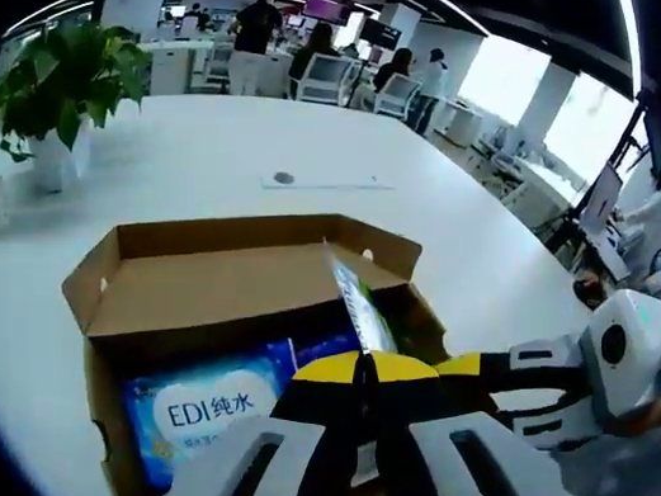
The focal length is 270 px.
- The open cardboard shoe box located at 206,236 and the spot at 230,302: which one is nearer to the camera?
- The spot at 230,302
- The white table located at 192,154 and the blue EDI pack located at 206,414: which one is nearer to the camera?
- The blue EDI pack
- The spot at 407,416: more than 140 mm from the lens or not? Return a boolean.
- False
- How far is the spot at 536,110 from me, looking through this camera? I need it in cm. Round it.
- About 326 cm
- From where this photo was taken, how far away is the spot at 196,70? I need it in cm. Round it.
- About 229 cm
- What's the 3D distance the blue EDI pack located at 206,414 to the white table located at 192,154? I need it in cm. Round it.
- About 48 cm
